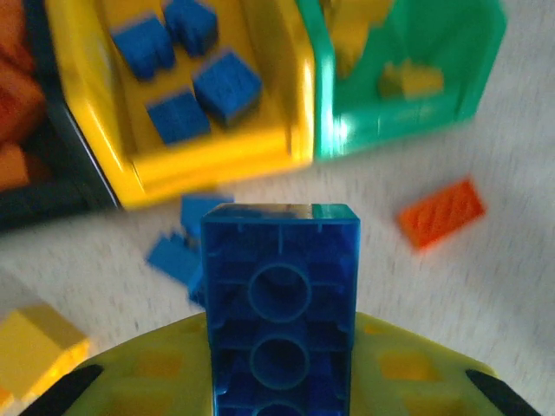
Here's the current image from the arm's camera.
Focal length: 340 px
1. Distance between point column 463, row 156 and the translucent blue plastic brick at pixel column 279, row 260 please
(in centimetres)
25.5 cm
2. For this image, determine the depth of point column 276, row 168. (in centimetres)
21.2 cm
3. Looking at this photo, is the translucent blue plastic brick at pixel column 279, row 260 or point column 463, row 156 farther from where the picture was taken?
point column 463, row 156
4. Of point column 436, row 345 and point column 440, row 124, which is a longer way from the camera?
point column 440, row 124
